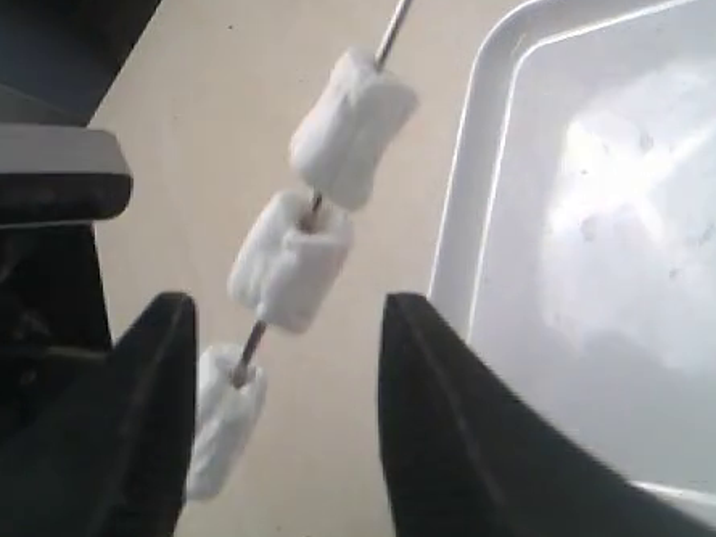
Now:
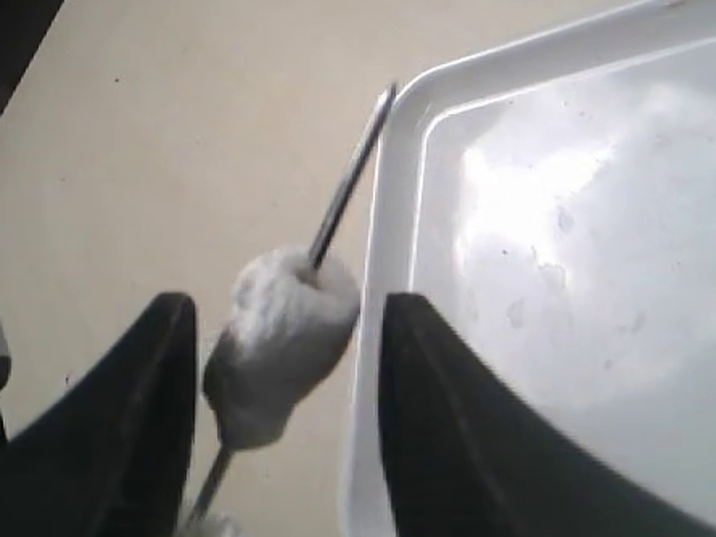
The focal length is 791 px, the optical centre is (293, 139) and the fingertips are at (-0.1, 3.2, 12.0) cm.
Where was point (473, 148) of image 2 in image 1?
[562, 77]
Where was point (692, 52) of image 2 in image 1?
out of view
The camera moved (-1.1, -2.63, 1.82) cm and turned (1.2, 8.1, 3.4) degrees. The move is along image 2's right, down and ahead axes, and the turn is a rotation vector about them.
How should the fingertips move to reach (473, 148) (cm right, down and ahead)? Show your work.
In image 1: (562, 77)
Lens distortion: small
Without the rotation = (562, 77) rotated by (-1.2, -8.1, -3.4) degrees = (438, 84)
Parallax in y = 84 − 148 = -64 px
Pixels from centre = 84 − 139 = -55 px
Depth = (focal length × move down − pixels from centre × move ahead) ÷ parallax = (791 × (-2.63) − (-55) × 1.82) ÷ (-64) = (-2080.33 − (-100.1)) ÷ (-64) = -1980.23 ÷ (-64) = 30.9 cm
Right of the camera = (x − centre x) × depth ÷ focal length = (473 − 293) × 30.9 ÷ 791 = 7.0 cm
Down from the camera = (y − centre y) × depth ÷ focal length = (148 − 139) × 30.9 ÷ 791 = 0.4 cm
From the fingertips = (right, down, depth) − fingertips = (7.0, 0.4, 30.9) − (-0.1, 3.2, 12.0) = (7.1, -2.8, 18.9) cm
Would the fingertips close on that exact spot? no
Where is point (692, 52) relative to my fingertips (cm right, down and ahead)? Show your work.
In image 1: out of view, so can't triangulate
Estimated depth ≈ 25.1 cm
Right of the camera ≈ 12.5 cm
Down from the camera ≈ -2.7 cm
From the fingertips = (right, down, depth) − fingertips = (12.5, -2.7, 25.1) − (-0.1, 3.2, 12.0) = (12.6, -5.9, 13.1) cm
Would the fingertips close on that exact spot? no
